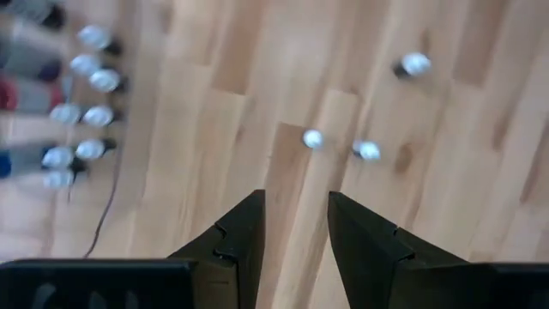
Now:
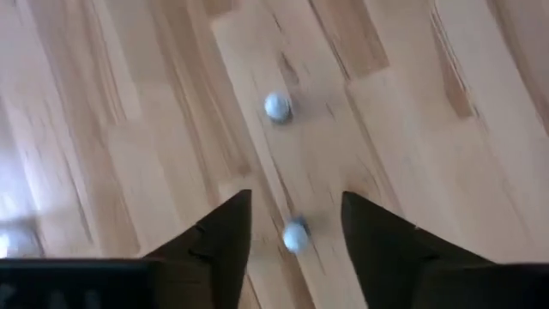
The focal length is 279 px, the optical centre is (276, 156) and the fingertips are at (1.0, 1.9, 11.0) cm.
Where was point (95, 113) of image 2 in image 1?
out of view
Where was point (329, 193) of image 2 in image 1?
[394, 139]
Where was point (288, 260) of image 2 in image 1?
[341, 157]
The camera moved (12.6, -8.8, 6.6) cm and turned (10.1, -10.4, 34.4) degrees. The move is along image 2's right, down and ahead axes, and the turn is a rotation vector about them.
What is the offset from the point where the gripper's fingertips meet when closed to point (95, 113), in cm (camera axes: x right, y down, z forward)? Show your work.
In image 1: out of view, so can't triangulate
Depth ≈ 26.3 cm
Right of the camera ≈ -17.3 cm
Down from the camera ≈ -4.1 cm
Offset = (right, down, depth) - fingertips = (-17.3, -4.1, 26.3) - (1.0, 1.9, 11.0) = (-18.3, -6.0, 15.3) cm
Between the fingers? no
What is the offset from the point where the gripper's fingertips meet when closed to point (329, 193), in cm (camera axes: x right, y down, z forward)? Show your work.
In image 1: (394, 139)
Lens distortion: small
With the camera's turn undone = (394, 139) rotated by (-10.1, 10.4, -34.4) degrees = (434, 102)
Shift in x = 434 - 329 = 105 px
Pixels from centre = 434 - 276 = 158 px
Depth = (focal length · move right - pixels from centre · move ahead) / shift = (279 · 12.6 - 158 · 6.6) / 105 = (3515.4 - 1042.8) / 105 = 2472.6 / 105 = 23.5 cm
Right of the camera = (x - centre x) · depth / focal length = (329 - 276) · 23.5 / 279 = 4.5 cm
Down from the camera = (y - centre y) · depth / focal length = (193 - 156) · 23.5 / 279 = 3.1 cm
Offset = (right, down, depth) - fingertips = (4.5, 3.1, 23.5) - (1.0, 1.9, 11.0) = (3.5, 1.2, 12.5) cm
Between the fingers? no
